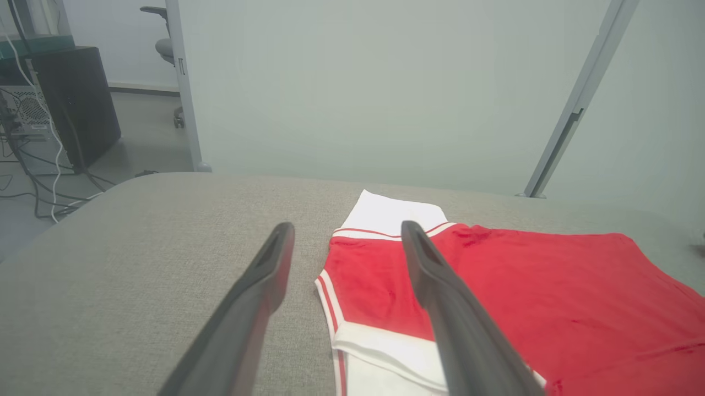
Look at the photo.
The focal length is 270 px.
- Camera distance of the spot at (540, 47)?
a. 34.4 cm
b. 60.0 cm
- b
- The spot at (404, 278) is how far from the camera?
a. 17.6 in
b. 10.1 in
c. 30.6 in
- b
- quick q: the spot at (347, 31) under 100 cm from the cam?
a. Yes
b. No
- a
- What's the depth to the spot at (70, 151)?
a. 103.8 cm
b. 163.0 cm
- a
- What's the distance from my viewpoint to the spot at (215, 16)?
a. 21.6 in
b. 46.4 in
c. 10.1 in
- a
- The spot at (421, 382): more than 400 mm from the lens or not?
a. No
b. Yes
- a
